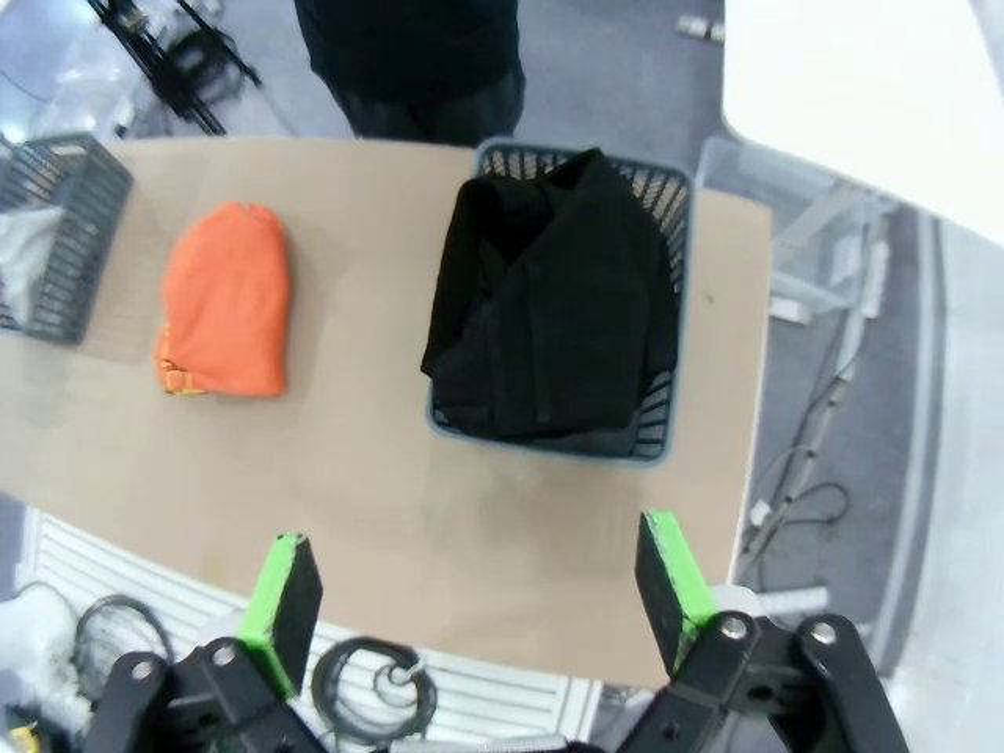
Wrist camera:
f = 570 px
* **the black cloth garment at (556, 309) physical width (cm):** 22
* **closer to camera (the black cloth garment at (556, 309) vs the orange cloth):** black cloth garment
* **range to the grey basket at (54, 160) (cm):** 67
